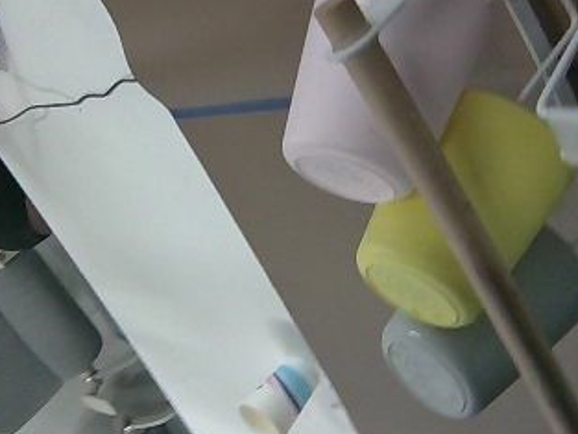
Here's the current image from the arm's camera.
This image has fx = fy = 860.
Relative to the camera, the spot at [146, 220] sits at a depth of 1145 mm.
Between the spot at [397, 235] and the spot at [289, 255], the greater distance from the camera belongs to the spot at [289, 255].
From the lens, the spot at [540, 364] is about 327 mm away.
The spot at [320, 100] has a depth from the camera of 342 mm.
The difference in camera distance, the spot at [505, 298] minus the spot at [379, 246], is -57 mm.
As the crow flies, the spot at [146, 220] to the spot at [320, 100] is 831 mm.
